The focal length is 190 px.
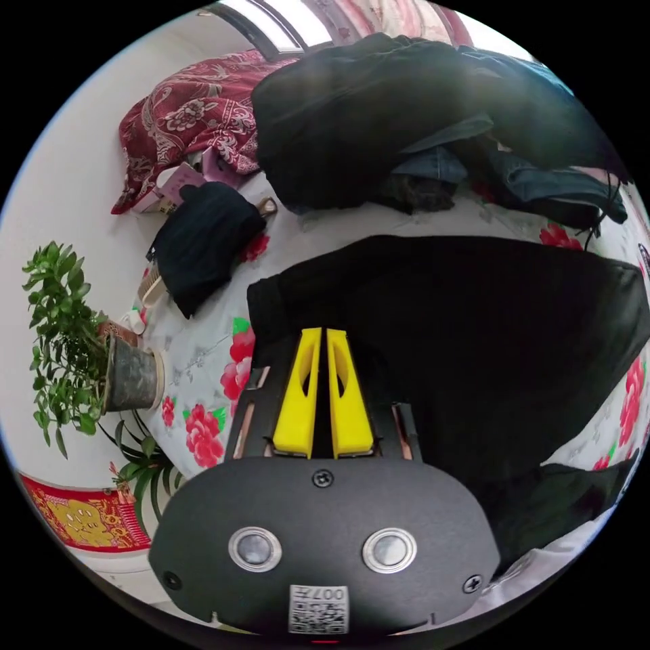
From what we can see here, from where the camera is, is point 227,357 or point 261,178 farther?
point 261,178

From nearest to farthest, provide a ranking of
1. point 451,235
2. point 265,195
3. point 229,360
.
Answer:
point 451,235 < point 229,360 < point 265,195

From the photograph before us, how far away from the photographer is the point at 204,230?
319 mm

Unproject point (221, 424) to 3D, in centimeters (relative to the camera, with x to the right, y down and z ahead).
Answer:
(-18.6, 16.6, 28.1)

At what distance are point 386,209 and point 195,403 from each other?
51.1cm

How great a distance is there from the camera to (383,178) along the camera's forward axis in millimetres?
215

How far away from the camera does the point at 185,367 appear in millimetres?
355

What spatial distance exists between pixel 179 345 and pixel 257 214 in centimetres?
35.5

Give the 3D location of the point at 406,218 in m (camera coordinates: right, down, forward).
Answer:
(0.124, -0.174, 0.252)

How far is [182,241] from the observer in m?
0.34

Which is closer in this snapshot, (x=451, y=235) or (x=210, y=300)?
(x=451, y=235)

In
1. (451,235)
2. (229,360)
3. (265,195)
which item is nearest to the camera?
(451,235)

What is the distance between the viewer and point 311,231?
12.24 inches

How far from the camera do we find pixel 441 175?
0.596 ft

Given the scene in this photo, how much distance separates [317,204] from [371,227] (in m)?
0.09

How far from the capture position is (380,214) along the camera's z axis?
271 millimetres

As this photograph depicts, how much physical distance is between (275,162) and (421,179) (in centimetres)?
21.2

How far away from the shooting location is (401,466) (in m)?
0.05

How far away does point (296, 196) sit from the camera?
257 millimetres

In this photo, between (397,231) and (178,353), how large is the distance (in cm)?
52.8

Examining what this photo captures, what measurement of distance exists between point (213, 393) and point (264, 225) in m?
0.34

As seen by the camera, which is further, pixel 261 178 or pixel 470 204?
pixel 261 178

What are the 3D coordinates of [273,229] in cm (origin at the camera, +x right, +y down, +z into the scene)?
(-10.8, -20.4, 35.0)
